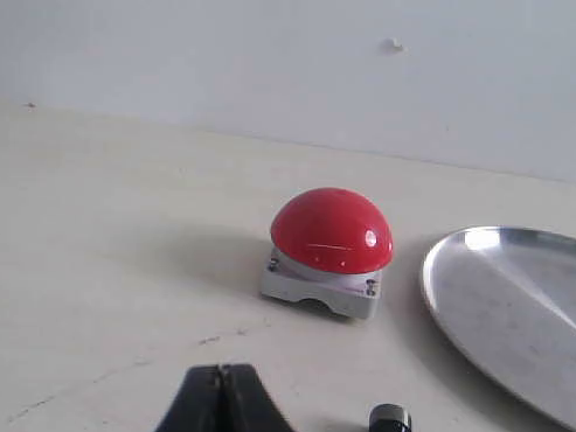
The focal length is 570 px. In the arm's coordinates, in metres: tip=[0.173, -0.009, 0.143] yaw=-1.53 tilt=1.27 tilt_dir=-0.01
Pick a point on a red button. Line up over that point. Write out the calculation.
Red button: pixel (331, 248)
Where the gripper would land: below the picture
Gap right in the picture ≈ 0.106 m
Gap up in the picture ≈ 0.249 m
Picture right, in the arm's axes = (cos(yaw), sin(yaw)) = (cos(-1.53), sin(-1.53)) = (0.041, -0.999)
Picture up, in the arm's axes = (-sin(yaw), cos(yaw)) = (0.999, 0.041)
Move = gap right * picture right + gap up * picture up = 0.106 * (0.041, -0.999) + 0.249 * (0.999, 0.041) = (0.253, -0.096) m
Goal = tip + move = (0.173, -0.009) + (0.253, -0.096) = (0.426, -0.105) m
Length of the move = sqrt(0.253^2 + (-0.096)^2) = 0.271 m
Lined up to begin with (within 0.02 m)? 0.271 >= 0.02, so no
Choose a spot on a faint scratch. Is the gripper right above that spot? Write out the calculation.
Faint scratch: pixel (140, 364)
Where the gripper would land: below the picture
Gap right in the picture ≈ -0.017 m
Gap up in the picture ≈ 0.169 m
Picture right, in the arm's axes = (cos(yaw), sin(yaw)) = (cos(-1.53), sin(-1.53)) = (0.041, -0.999)
Picture up, in the arm's axes = (-sin(yaw), cos(yaw)) = (0.999, 0.041)
Move = gap right * picture right + gap up * picture up = -0.017 * (0.041, -0.999) + 0.169 * (0.999, 0.041) = (0.168, 0.024) m
Goal = tip + move = (0.173, -0.009) + (0.168, 0.024) = (0.341, 0.015) m
Length of the move = sqrt(0.168^2 + 0.024^2) = 0.170 m
Lined up (within 0.02 m)? 0.170 >= 0.02, so no
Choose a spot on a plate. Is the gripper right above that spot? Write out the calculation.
Plate: pixel (519, 316)
Where the gripper would land: below the picture
Gap right in the picture ≈ 0.272 m
Gap up in the picture ≈ 0.253 m
Picture right, in the arm's axes = (cos(yaw), sin(yaw)) = (cos(-1.53), sin(-1.53)) = (0.041, -0.999)
Picture up, in the arm's axes = (-sin(yaw), cos(yaw)) = (0.999, 0.041)
Move = gap right * picture right + gap up * picture up = 0.272 * (0.041, -0.999) + 0.253 * (0.999, 0.041) = (0.264, -0.261) m
Goal = tip + move = (0.173, -0.009) + (0.264, -0.261) = (0.437, -0.270) m
Length of the move = sqrt(0.264^2 + (-0.261)^2) = 0.371 m
Lined up (within 0.02 m)? 0.371 >= 0.02, so no
